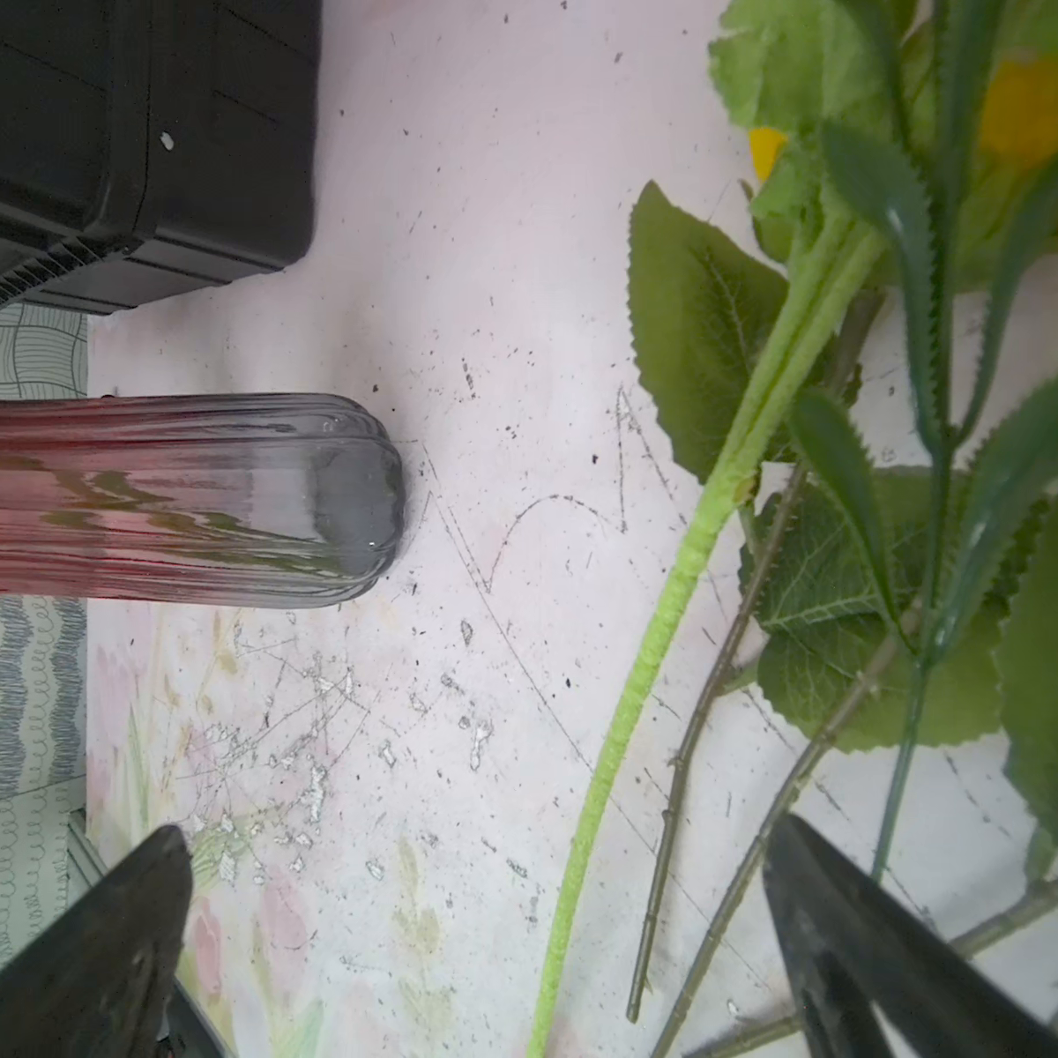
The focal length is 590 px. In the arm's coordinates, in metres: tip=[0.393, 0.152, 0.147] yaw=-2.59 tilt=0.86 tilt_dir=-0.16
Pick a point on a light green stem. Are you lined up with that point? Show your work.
Light green stem: pixel (827, 280)
Where the gripper would land if lowered vertically: (741, 704)
Gap right in the picture ≈ 0.040 m
Gap up in the picture ≈ 0.096 m
Picture right, in the arm's axes = (cos(yaw), sin(yaw)) = (cos(-2.59), sin(-2.59)) = (-0.852, -0.524)
Picture up, in the arm's axes = (-sin(yaw), cos(yaw)) = (0.524, -0.852)
Move = gap right × picture right + gap up × picture up = 0.040 × (-0.852, -0.524) + 0.096 × (0.524, -0.852) = (0.016, -0.103) m
Target = tip + move = (0.393, 0.152) + (0.016, -0.103) = (0.409, 0.049) m
Distance to move = √(0.016² + (-0.103)²) = 0.104 m
Lined up (within 0.02 m)? 0.104 ≥ 0.02, so no
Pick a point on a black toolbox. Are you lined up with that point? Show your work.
Black toolbox: pixel (86, 145)
Where the gripper would land if lowered vertically: (741, 704)
Gap right in the picture ≈ -0.235 m
Gap up in the picture ≈ 0.213 m
Picture right, in the arm's axes = (cos(yaw), sin(yaw)) = (cos(-2.59), sin(-2.59)) = (-0.852, -0.524)
Picture up, in the arm's axes = (-sin(yaw), cos(yaw)) = (0.524, -0.852)
Move = gap right × picture right + gap up × picture up = -0.235 × (-0.852, -0.524) + 0.213 × (0.524, -0.852) = (0.312, -0.058) m
Target = tip + move = (0.393, 0.152) + (0.312, -0.058) = (0.705, 0.094) m
Distance to move = √(0.312² + (-0.058)²) = 0.317 m
Lined up (within 0.02 m)? 0.317 ≥ 0.02, so no
